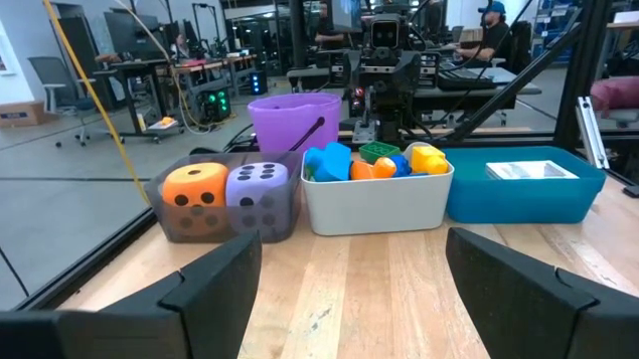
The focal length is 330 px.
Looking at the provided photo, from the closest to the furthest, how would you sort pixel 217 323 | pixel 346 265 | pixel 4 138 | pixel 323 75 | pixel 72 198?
pixel 217 323 < pixel 346 265 < pixel 323 75 < pixel 72 198 < pixel 4 138

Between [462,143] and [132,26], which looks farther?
[132,26]

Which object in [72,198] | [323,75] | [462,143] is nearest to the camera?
[462,143]

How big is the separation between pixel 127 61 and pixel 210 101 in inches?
42.58

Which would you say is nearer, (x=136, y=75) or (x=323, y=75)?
(x=323, y=75)

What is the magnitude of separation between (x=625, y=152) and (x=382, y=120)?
19.20 inches

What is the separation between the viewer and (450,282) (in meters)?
0.339

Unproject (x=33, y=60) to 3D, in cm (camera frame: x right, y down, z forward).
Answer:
(-370.0, -153.7, 421.6)

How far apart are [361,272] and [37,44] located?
5.850m

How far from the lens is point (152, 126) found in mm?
4313

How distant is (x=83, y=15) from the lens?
3.734 metres

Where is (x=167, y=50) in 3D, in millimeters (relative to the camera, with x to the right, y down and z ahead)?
(-1919, -1626, 4113)

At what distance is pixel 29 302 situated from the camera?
0.337 meters

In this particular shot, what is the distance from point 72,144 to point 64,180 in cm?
147.5

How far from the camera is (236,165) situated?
526 millimetres

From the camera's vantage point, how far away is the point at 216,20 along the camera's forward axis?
4323 millimetres

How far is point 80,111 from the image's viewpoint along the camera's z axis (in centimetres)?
454.8

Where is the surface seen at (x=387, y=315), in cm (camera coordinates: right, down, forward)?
(6.5, 12.8, 30.5)

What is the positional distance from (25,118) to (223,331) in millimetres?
6077

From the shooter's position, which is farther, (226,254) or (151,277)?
(151,277)

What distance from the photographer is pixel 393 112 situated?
713 millimetres

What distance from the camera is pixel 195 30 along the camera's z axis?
169.20 inches

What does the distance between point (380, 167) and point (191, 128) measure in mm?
4500
